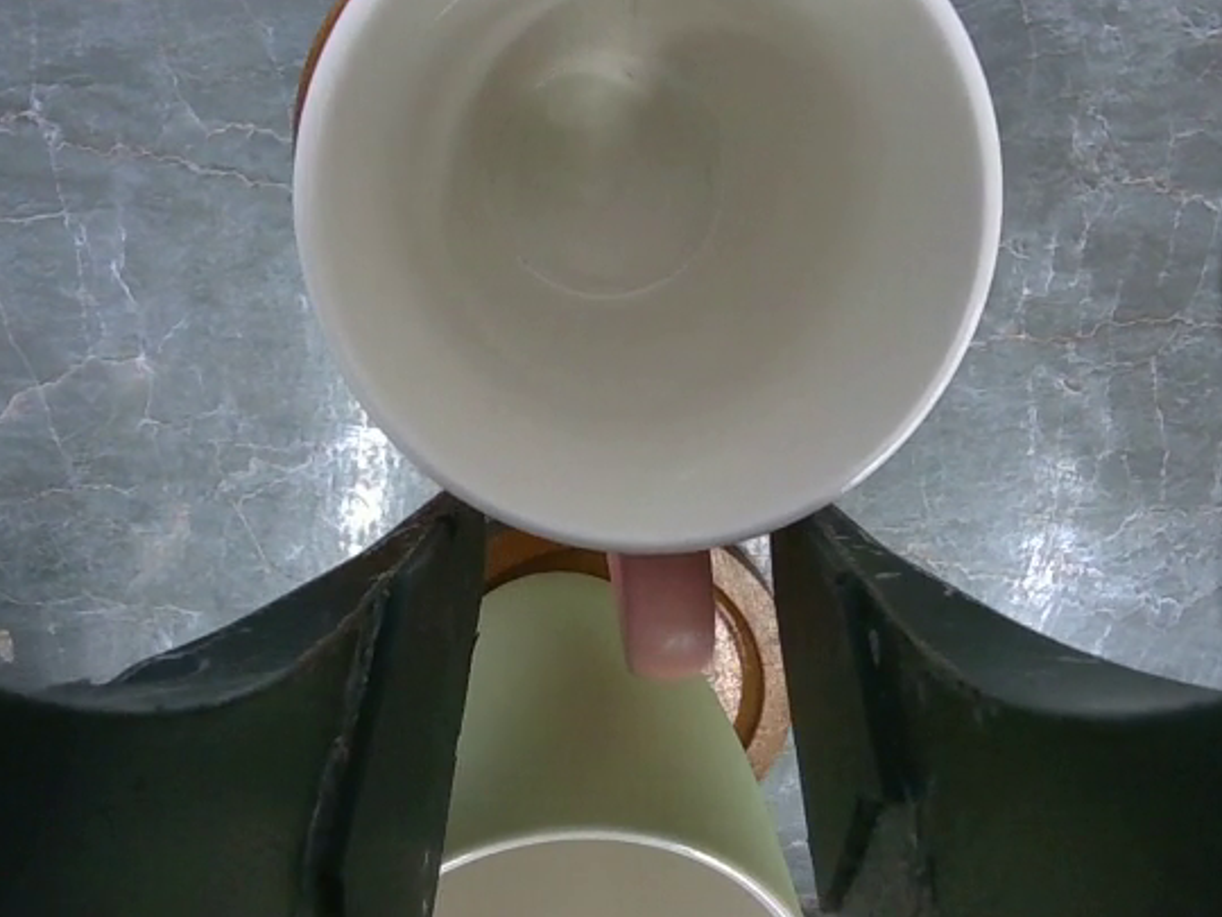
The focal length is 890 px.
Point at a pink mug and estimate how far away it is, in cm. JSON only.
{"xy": [648, 180], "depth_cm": 18.3}
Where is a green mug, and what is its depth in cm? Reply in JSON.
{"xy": [580, 746], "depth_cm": 14.5}
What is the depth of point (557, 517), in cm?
11.0
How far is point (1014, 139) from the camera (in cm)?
21.8
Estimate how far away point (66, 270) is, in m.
0.203
